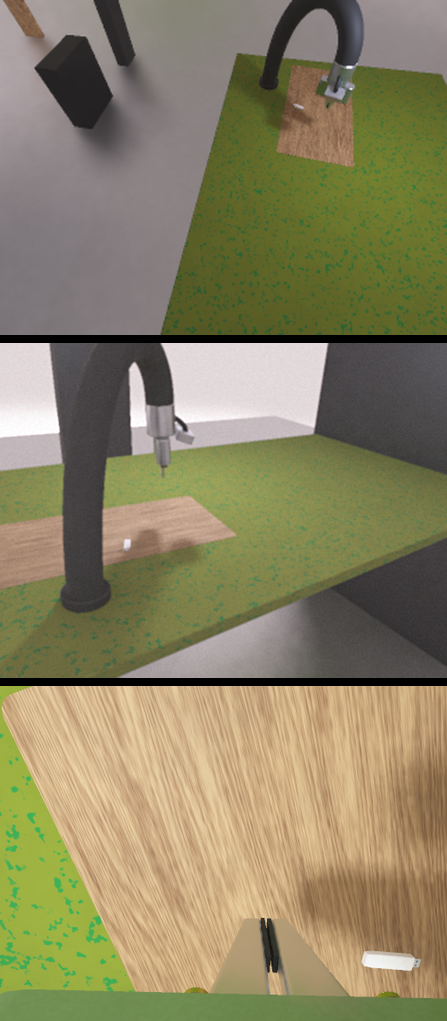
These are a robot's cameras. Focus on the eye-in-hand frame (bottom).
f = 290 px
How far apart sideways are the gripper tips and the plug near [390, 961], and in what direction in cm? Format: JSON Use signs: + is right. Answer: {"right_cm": 12}
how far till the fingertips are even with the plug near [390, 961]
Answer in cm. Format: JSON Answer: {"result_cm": 11}
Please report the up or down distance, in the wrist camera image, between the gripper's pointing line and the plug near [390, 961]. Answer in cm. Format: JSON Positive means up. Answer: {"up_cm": -10}
